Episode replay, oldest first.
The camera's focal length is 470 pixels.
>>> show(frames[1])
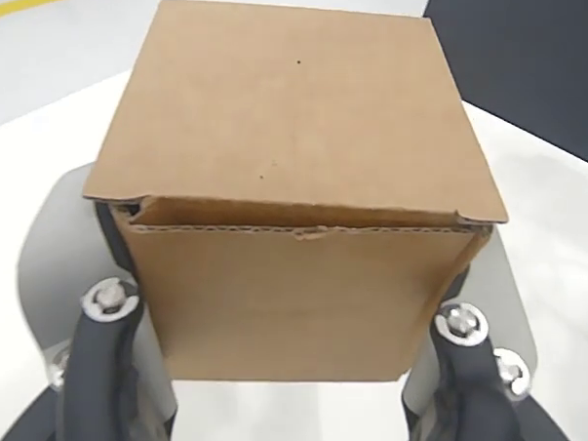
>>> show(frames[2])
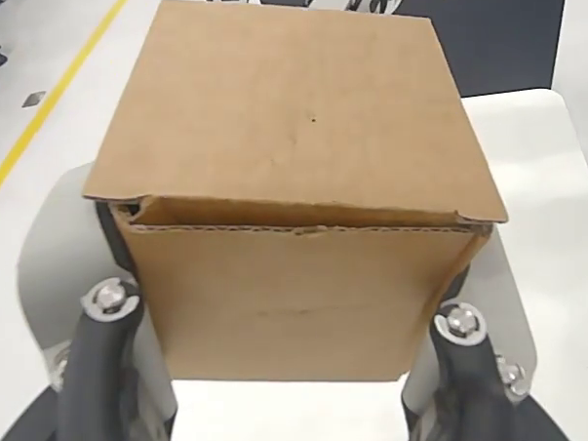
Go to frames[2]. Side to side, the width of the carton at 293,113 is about 8.2 cm.
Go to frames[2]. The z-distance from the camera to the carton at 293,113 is 10.6 cm.
